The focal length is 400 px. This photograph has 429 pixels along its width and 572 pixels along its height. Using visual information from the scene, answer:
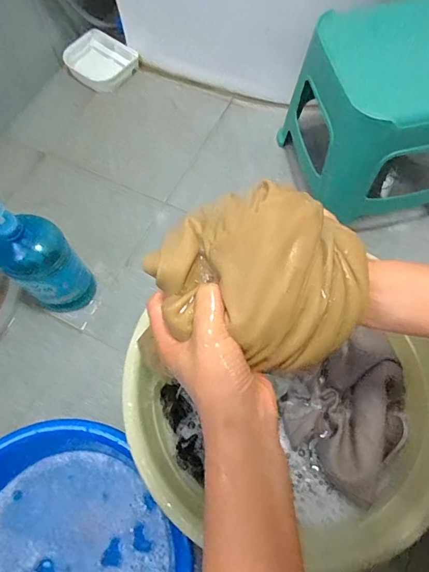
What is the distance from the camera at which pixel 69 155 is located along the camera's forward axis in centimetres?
83.8

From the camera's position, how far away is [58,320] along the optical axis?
703 mm

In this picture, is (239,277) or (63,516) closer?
(239,277)

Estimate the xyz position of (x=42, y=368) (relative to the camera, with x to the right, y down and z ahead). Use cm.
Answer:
(-28.8, 13.7, 67.5)

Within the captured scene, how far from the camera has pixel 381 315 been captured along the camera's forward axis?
0.33 meters

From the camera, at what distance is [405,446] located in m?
0.49

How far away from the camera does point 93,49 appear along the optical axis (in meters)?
0.91

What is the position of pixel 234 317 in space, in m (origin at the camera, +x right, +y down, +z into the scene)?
(0.014, 0.021, 0.268)

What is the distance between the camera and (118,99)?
2.873 feet

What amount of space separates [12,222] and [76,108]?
0.45 m

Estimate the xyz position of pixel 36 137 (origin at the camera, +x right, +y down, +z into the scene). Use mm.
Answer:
(-376, -313, 848)

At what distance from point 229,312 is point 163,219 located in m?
0.54

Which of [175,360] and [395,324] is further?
[395,324]

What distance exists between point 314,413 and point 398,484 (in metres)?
0.12

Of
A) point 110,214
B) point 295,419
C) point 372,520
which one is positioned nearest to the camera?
point 372,520

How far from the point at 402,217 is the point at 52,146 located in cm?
71.8

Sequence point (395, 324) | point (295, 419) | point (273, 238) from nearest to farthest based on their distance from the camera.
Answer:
point (273, 238)
point (395, 324)
point (295, 419)

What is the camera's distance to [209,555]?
230mm

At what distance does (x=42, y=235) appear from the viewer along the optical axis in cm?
57.7

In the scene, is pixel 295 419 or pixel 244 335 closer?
pixel 244 335

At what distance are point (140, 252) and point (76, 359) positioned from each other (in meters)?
0.22

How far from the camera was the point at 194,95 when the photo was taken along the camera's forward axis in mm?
870

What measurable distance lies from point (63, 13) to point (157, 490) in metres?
0.95
